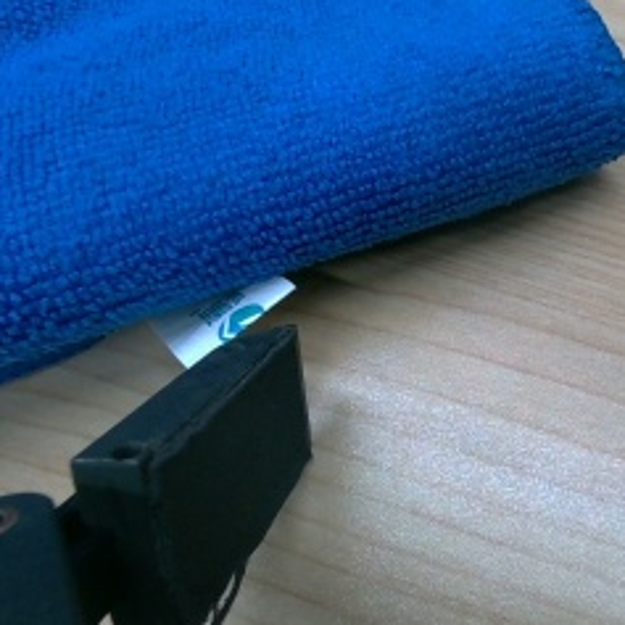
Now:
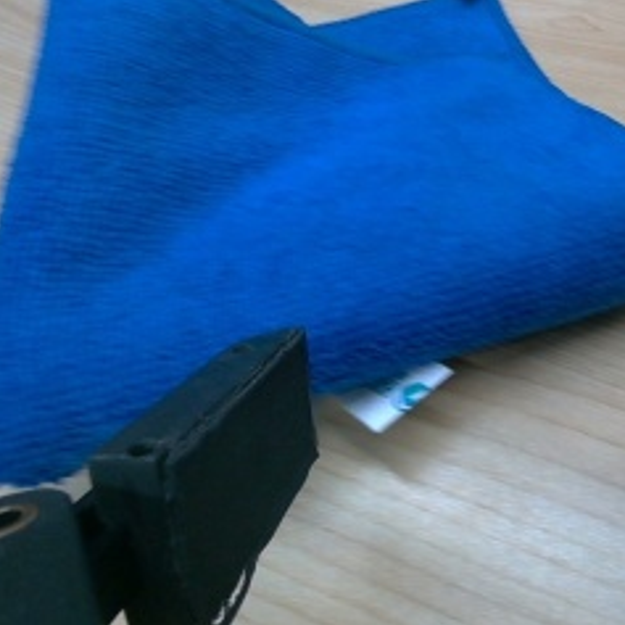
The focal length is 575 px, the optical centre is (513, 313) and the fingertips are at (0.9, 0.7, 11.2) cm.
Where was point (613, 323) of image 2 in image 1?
[521, 221]
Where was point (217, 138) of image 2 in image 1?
out of view
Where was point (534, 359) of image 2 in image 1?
[423, 272]
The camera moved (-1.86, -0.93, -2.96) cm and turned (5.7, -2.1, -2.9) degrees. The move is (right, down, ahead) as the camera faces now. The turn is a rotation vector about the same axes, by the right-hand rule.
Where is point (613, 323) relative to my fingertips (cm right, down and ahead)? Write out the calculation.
Match in image 1: (521, 221)
Lens distortion: small
With the camera's turn undone = (521, 221) rotated by (-5.7, 2.1, 2.9) degrees = (545, 280)
Disparity in x = 545 - 613 = -68 px
Pixels from centre = 545 - 513 = 32 px
Depth = (focal length * move right - pixels from centre * move ahead) / disparity = (575 * (-1.86) - 32 * (-2.96)) / (-68) = (-1069.5 - (-94.72)) / (-68) = -974.78 / (-68) = 14.3 cm
Right of the camera = (x - centre x) * depth / focal length = (613 - 513) * 14.3 / 575 = 2.5 cm
Down from the camera = (y - centre y) * depth / focal length = (323 - 313) * 14.3 / 575 = 0.2 cm
Offset = (right, down, depth) - fingertips = (2.5, 0.2, 14.3) - (0.9, 0.7, 11.2) = (1.6, -0.5, 3.1) cm
Between the fingers? no
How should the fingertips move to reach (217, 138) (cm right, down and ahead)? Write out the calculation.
Match in image 1: out of view, so can't triangulate
Estimated depth ≈ 14.0 cm
Right of the camera = (x - centre x) * depth / focal length = (217 - 513) * 14.0 / 575 = -7.2 cm
Down from the camera = (y - centre y) * depth / focal length = (138 - 313) * 14.0 / 575 = -4.3 cm
Offset = (right, down, depth) - fingertips = (-7.2, -4.3, 14.0) - (0.9, 0.7, 11.2) = (-8.1, -5.0, 2.8) cm
Between the fingers? no
